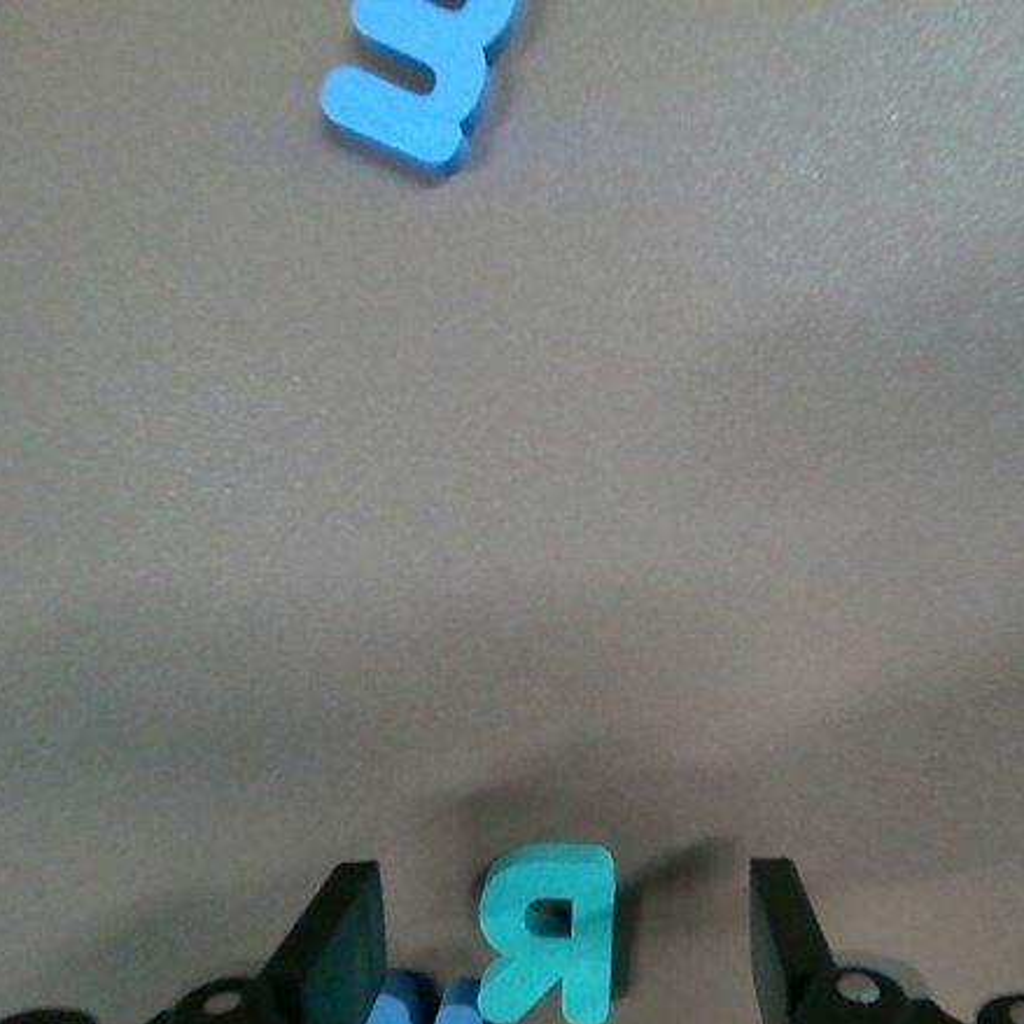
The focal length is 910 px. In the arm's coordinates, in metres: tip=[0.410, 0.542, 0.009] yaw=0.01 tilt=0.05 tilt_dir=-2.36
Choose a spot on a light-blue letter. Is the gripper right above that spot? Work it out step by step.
Light-blue letter: pixel (544, 950)
Where the gripper would land: (568, 879)
Error right in the picture ~ -0.005 m
Error up in the picture ~ -0.015 m
Picture right, in the arm's axes = (cos(yaw), sin(yaw)) = (cos(0.01), sin(0.01)) = (1.000, 0.010)
Picture up, in the arm's axes = (-sin(yaw), cos(yaw)) = (-0.010, 1.000)
Move = error right * picture right + error up * picture up = -0.005 * (1.000, 0.010) + (-0.015) * (-0.010, 1.000) = (-0.005, -0.015) m
Target = tip + move = (0.410, 0.542) + (-0.005, -0.015) = (0.405, 0.527) m
Length of the move = sqrt((-0.005)**2 + (-0.015)**2) = 0.016 m
Lined up (within 0.02 m)? 0.016 < 0.02, so yes
